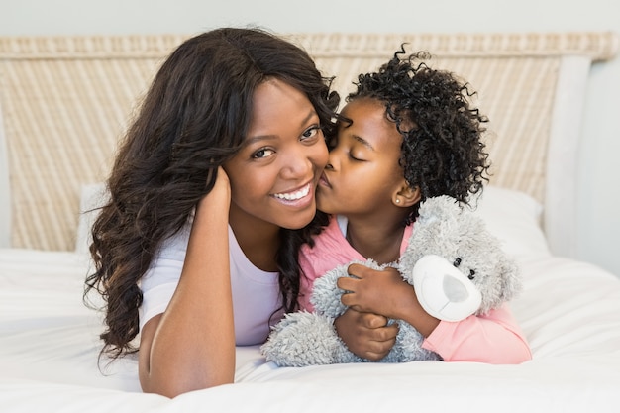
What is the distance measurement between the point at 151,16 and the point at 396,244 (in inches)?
65.8

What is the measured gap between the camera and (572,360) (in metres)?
1.17

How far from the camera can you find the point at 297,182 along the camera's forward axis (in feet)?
4.13

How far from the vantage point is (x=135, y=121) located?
4.56 ft

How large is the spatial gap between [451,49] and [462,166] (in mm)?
1371

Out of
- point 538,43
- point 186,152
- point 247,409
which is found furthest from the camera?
point 538,43

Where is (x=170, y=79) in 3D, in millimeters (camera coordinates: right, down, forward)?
(-222, -202, 1275)

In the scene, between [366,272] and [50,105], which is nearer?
[366,272]

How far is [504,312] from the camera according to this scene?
1272mm

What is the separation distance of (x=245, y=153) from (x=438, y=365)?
1.41ft

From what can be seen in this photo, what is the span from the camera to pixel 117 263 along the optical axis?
1325mm

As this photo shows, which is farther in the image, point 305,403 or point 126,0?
point 126,0

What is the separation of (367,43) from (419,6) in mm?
219

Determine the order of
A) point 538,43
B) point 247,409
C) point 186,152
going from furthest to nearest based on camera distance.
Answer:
1. point 538,43
2. point 186,152
3. point 247,409

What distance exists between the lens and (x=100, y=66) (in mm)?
2760

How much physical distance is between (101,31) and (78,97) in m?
0.24

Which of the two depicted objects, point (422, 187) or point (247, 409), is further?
point (422, 187)

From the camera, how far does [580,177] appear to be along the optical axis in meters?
2.71

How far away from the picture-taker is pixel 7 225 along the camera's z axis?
113 inches

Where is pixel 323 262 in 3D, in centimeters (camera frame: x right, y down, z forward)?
(2, 10, 144)

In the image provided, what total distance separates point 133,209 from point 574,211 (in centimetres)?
182

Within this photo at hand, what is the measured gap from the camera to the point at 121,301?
4.35 ft

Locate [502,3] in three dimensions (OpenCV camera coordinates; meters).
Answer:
(0.64, -0.67, 2.65)
